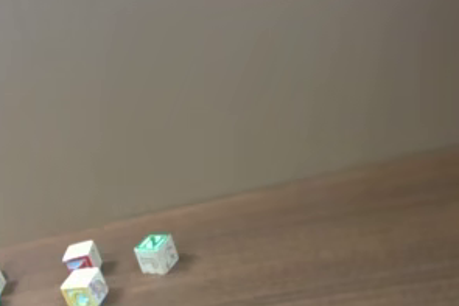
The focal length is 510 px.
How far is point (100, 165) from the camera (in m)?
0.62
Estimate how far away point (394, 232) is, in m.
0.46
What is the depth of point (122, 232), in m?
0.62
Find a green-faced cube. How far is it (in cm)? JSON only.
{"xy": [157, 255], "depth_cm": 49.8}
